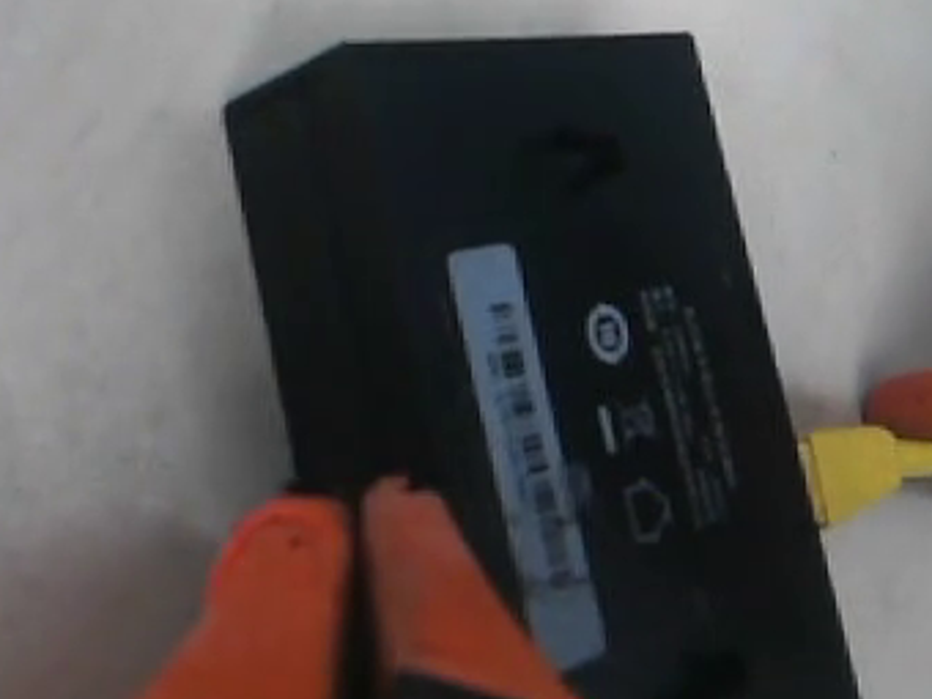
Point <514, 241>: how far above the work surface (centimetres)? approx. 2.2cm
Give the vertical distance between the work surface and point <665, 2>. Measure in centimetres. approx. 0.0cm
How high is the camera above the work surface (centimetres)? approx. 11.1cm
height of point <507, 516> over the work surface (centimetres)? approx. 2.3cm
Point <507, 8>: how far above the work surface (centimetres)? approx. 0.0cm
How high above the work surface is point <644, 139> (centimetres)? approx. 2.3cm
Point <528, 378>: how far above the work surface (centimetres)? approx. 2.3cm
